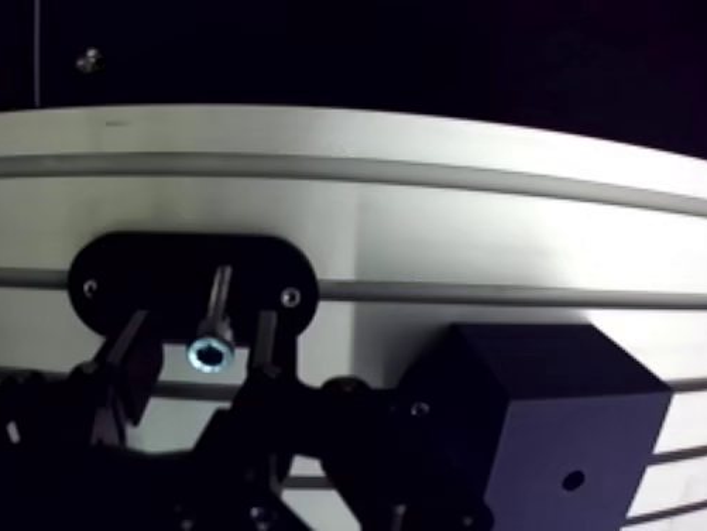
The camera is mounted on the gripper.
For the spot at (630, 278) and the dark block at pixel (532, 411), which is farther from the camera?
spot at (630, 278)
For the spot at (687, 304) and the spot at (313, 240), which is farther from the camera?
spot at (687, 304)
Say how far the spot at (68, 191) is from the dark block at pixel (532, 411). (in inches) Digits only.
7.8
Give me the depth of the spot at (597, 102). (in inches) Digits only.
8.5
